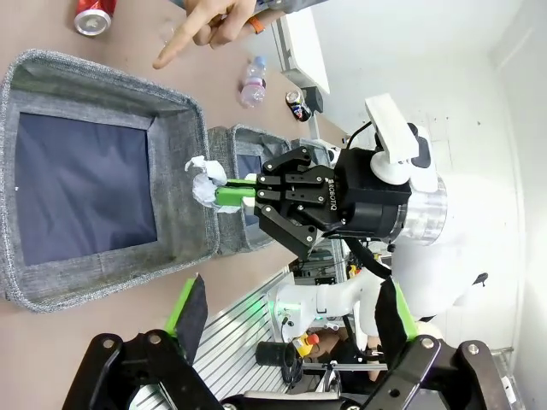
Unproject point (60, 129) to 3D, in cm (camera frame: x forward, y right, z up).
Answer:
(28.5, -24.8, 9.1)

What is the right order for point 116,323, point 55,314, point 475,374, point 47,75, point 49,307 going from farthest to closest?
point 116,323, point 55,314, point 47,75, point 49,307, point 475,374

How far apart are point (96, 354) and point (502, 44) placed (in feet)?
12.58

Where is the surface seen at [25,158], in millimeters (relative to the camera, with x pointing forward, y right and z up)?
(244, -263, 53)

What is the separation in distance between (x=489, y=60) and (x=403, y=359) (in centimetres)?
417.0

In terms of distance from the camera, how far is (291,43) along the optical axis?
121.0 cm

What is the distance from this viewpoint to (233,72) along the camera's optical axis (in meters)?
0.69

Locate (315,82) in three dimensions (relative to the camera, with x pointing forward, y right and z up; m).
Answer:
(1.471, 0.191, 0.637)

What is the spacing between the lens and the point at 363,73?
3543 millimetres

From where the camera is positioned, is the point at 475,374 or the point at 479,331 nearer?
the point at 475,374

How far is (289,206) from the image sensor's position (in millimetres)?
297

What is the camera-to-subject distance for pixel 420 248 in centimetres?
33.7

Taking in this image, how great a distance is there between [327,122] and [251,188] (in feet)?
7.06

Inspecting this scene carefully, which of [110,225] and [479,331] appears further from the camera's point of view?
[479,331]

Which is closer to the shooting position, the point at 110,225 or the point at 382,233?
the point at 382,233

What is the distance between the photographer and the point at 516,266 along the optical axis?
302.3cm

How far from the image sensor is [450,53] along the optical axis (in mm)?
2935

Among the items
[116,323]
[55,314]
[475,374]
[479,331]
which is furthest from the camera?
[479,331]

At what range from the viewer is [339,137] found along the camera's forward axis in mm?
2639

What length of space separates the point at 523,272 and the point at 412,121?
238.8cm

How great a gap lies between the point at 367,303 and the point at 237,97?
712mm

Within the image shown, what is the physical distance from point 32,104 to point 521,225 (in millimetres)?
4229

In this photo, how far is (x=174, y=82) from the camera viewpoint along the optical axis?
49.4 centimetres
